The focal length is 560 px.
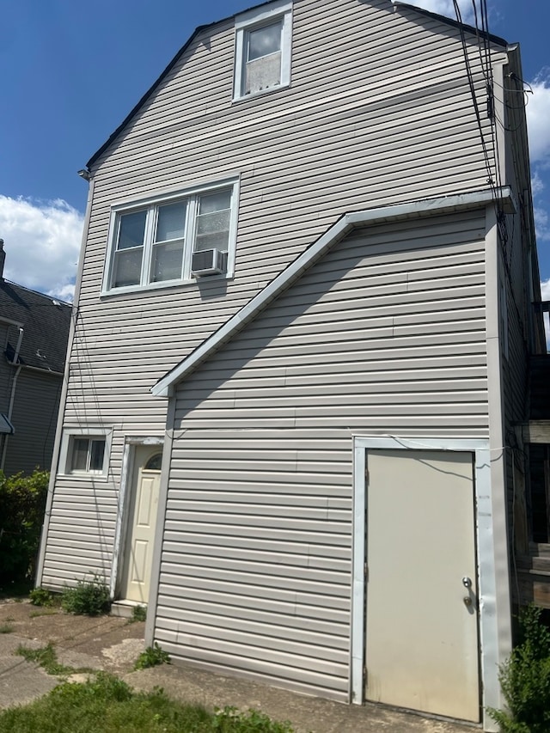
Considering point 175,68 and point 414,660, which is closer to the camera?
point 414,660

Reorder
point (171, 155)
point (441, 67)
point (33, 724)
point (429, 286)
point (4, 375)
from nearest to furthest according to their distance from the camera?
point (33, 724) < point (429, 286) < point (441, 67) < point (171, 155) < point (4, 375)

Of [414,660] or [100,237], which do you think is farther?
[100,237]

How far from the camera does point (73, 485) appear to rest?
9562 millimetres

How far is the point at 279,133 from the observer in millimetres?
9164

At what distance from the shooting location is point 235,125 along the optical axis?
9602mm

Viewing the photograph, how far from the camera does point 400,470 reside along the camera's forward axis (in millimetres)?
5508

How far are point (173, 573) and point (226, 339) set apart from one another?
281 centimetres

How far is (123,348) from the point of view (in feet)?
32.1

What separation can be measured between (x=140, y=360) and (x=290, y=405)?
13.5 ft

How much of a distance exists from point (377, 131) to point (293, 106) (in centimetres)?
167

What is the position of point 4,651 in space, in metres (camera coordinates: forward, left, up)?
(6.50, 3.15, -3.33)

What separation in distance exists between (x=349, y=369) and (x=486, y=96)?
4429 mm

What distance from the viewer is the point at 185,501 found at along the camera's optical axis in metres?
6.64

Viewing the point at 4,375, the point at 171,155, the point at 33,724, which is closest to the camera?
the point at 33,724

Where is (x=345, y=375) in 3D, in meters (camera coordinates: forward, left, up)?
(6.02, -0.76, -0.10)

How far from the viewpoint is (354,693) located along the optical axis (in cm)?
516

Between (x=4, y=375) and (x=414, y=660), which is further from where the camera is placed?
(x=4, y=375)

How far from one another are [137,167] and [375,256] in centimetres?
629

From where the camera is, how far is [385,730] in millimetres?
4570

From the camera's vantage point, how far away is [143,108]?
1073 cm

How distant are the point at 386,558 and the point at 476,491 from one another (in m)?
1.07

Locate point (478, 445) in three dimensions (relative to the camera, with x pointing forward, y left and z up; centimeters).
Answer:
(516, -188, -73)
